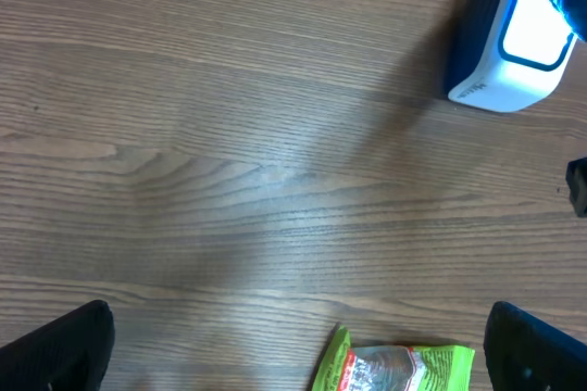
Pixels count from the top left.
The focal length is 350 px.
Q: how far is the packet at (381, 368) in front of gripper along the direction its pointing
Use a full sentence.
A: The approach depth from the fingertips to the packet at (381, 368) is about 6.9 inches.
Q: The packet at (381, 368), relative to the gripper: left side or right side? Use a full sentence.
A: Relative to my fingers, the packet at (381, 368) is on my right.
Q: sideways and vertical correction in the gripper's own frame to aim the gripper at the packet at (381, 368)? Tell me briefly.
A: Move 3.5 inches right and 9.7 inches down.
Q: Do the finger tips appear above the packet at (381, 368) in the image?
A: Yes.
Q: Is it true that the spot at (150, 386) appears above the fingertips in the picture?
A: No.
